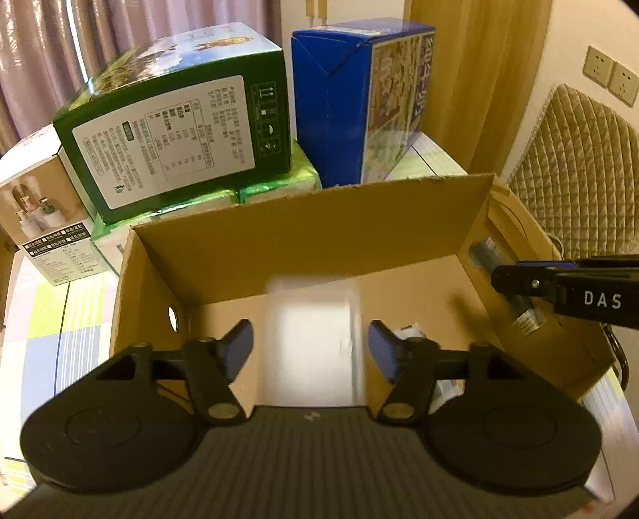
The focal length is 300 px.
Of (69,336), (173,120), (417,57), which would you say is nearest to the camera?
(173,120)

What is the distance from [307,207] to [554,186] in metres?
0.756

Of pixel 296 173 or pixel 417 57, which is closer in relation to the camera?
pixel 296 173

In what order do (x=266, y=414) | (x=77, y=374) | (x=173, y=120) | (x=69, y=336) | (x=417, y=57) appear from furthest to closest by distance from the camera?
(x=417, y=57) → (x=69, y=336) → (x=77, y=374) → (x=173, y=120) → (x=266, y=414)

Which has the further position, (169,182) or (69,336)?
(69,336)

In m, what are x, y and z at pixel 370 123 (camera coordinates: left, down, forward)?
(-0.060, -0.141, 0.295)

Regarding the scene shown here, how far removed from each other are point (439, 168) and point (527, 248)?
283mm

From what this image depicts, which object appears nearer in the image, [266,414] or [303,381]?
[266,414]

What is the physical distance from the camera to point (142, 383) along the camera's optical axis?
0.215 ft

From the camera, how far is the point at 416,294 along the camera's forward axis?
31.2 cm

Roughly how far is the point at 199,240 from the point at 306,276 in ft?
0.387

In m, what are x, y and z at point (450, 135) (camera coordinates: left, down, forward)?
(-0.327, -0.286, 0.626)

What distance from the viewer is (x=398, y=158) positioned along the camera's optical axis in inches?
17.99

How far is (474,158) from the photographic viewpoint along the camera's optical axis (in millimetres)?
728

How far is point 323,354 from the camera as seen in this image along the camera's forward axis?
272 mm

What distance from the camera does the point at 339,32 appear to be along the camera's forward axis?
0.758 ft

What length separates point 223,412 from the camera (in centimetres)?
6.0

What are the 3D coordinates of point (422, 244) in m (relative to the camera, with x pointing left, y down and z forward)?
(-0.115, -0.011, 0.305)

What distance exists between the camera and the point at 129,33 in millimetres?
703

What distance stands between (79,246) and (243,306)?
0.219 metres

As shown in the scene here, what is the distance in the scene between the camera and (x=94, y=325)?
277mm

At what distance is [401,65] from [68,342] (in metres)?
0.529

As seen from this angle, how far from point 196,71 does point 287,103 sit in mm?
83
